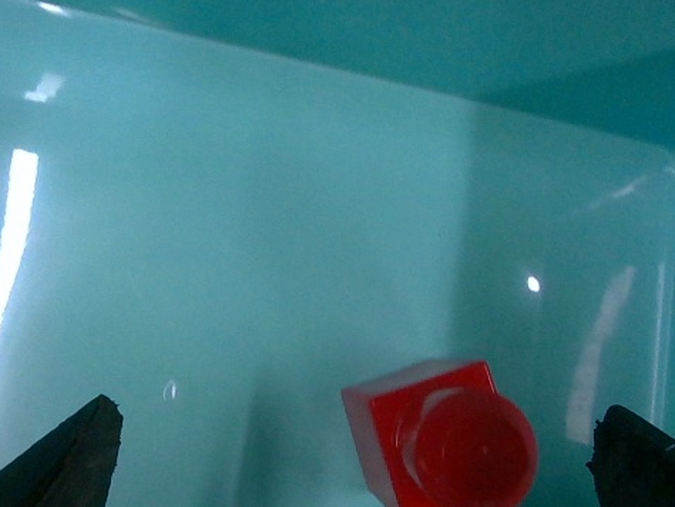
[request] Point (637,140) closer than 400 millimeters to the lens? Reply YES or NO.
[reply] YES
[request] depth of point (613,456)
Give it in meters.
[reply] 0.098
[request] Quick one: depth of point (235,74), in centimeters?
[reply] 17.6
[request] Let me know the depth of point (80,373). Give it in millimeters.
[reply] 156
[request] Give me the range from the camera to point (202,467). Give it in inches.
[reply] 6.2
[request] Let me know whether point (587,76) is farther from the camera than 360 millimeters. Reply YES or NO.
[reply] NO
